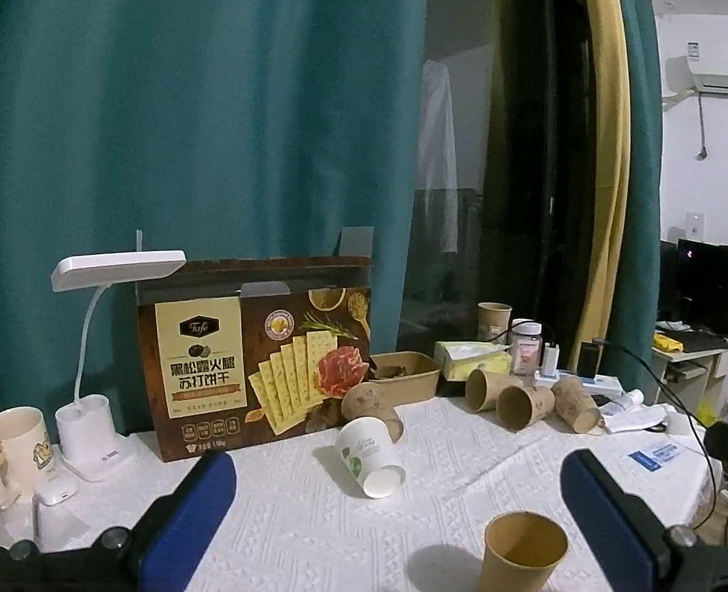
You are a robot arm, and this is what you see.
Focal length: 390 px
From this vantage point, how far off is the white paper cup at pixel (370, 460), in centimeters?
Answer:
41.9 centimeters
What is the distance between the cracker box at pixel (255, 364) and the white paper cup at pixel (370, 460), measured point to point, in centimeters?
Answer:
20.2 centimeters
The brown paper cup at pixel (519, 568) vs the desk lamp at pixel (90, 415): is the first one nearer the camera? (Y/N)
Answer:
Y
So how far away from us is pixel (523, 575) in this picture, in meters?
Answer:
0.219 meters
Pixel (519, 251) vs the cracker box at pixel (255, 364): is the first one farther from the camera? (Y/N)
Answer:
Y
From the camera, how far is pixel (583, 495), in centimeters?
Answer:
8.2 centimeters
